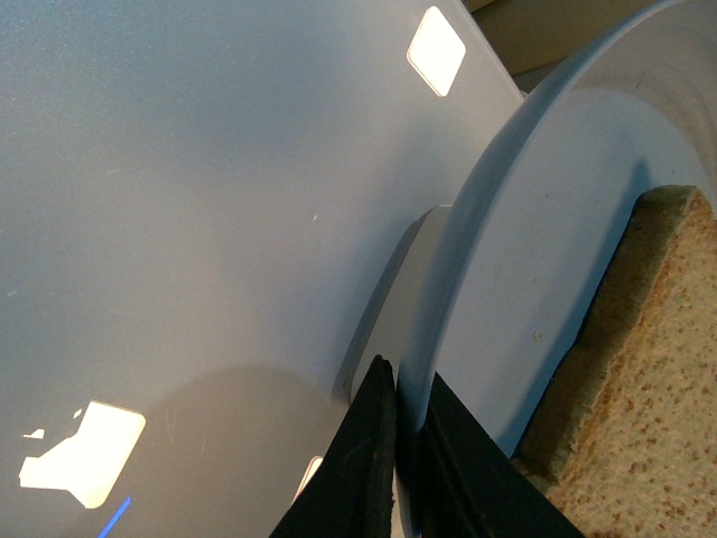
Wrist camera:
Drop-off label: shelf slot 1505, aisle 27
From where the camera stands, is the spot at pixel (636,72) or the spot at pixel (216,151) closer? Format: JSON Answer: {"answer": "spot at pixel (636,72)"}
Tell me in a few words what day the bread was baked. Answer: Can't tell from the photo.
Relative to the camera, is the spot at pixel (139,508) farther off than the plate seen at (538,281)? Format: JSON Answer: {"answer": true}
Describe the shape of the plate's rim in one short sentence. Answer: The plate's rim is curved.
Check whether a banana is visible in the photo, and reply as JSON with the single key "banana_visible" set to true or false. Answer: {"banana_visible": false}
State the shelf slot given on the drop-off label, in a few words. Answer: Shelf slot 1505
